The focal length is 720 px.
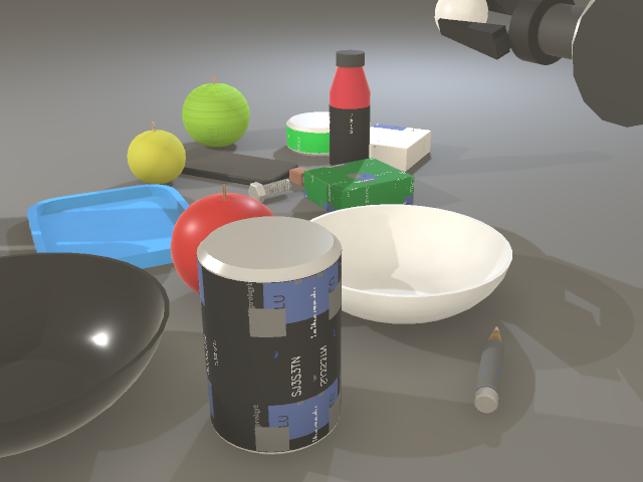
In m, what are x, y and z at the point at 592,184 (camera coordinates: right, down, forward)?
(0.289, -0.061, 0.766)

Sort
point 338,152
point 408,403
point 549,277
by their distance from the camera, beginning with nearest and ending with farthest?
point 408,403 < point 549,277 < point 338,152

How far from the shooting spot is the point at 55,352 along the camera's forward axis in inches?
18.26

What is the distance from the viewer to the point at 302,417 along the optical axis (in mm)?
372

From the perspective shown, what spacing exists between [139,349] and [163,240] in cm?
21.1

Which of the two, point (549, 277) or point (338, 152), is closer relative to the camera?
point (549, 277)

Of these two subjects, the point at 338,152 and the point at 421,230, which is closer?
the point at 421,230

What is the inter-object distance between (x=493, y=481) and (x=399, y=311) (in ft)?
0.421

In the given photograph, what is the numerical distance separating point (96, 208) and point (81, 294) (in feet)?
0.778

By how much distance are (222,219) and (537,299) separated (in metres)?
0.240

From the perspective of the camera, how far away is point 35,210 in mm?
672

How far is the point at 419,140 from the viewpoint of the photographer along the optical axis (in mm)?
830

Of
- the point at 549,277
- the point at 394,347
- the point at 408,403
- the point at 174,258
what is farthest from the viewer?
the point at 549,277

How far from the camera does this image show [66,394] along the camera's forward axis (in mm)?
425

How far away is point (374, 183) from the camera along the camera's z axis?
68.9cm

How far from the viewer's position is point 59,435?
0.361 metres

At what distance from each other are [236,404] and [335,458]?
60 millimetres

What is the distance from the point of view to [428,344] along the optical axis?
0.479 m

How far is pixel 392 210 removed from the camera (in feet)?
1.946

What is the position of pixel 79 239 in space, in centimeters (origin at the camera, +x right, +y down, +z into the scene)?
(-21.3, -0.1, 63.4)

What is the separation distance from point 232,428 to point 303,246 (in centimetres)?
10.4

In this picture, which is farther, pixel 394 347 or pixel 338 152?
pixel 338 152

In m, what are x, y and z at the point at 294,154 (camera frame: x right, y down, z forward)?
(-0.032, -0.105, 0.871)
